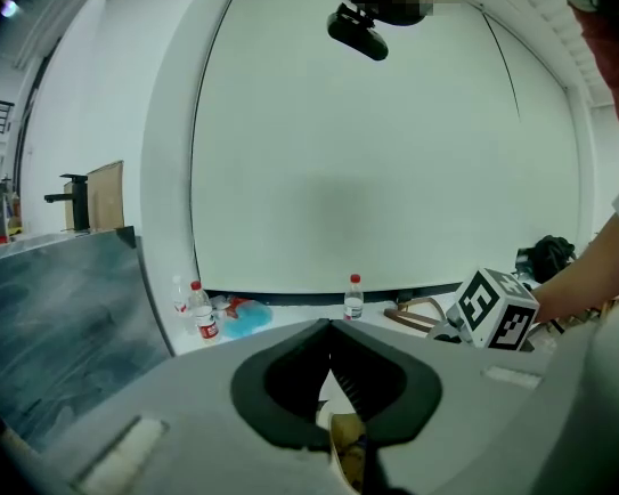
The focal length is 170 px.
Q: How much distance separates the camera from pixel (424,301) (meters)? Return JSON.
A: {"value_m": 0.726}
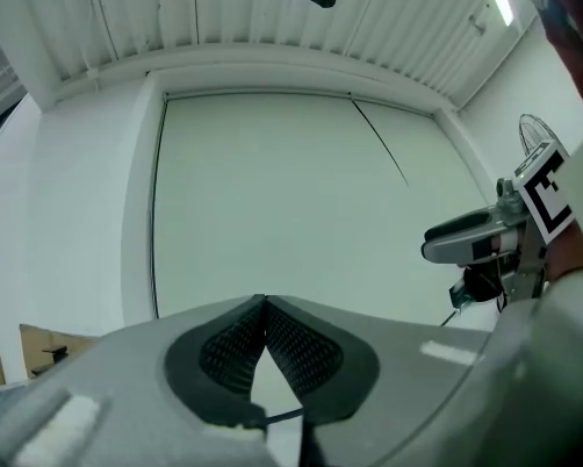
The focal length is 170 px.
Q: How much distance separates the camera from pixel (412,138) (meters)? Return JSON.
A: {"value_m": 1.550}
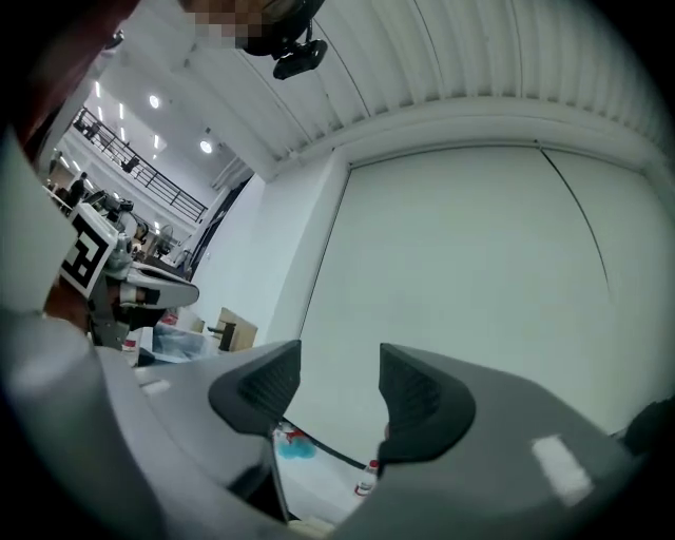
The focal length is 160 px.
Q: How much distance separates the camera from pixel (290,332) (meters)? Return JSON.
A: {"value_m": 0.853}
